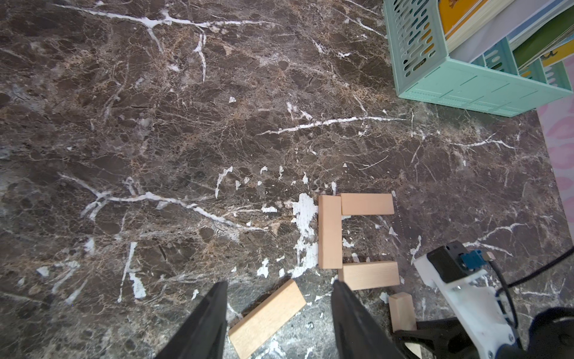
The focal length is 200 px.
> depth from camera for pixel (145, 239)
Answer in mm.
219 millimetres
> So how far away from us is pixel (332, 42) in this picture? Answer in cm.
34.7 centimetres
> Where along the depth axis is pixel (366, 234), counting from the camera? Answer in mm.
295 millimetres
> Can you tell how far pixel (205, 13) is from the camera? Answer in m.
0.290 metres
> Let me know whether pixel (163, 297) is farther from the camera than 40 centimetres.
No
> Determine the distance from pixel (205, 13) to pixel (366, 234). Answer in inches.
15.0 inches
